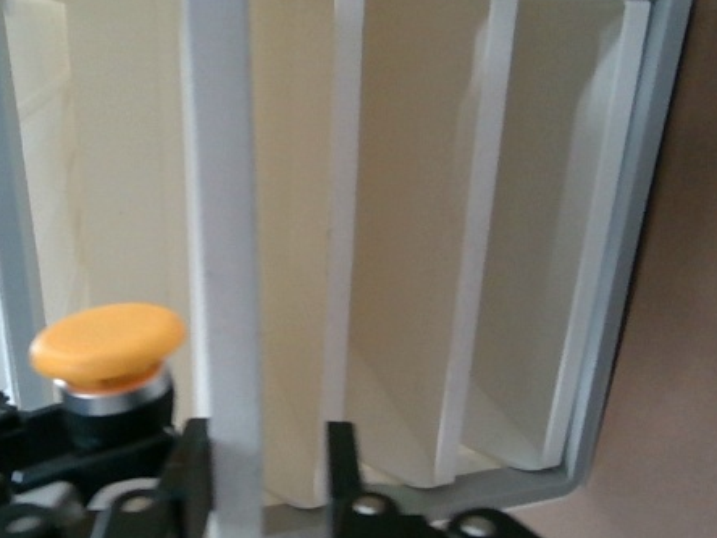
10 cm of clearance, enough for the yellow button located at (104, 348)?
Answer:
yes
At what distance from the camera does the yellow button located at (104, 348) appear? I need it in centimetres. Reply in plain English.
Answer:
The yellow button located at (104, 348) has a depth from the camera of 18.4 cm.
